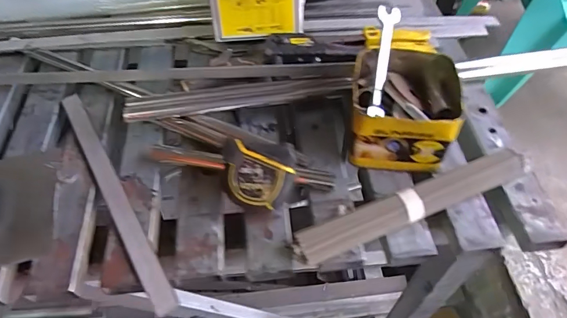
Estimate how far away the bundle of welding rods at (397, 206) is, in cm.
44.3
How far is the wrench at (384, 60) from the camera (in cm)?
48.3
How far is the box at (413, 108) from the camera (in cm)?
48.4
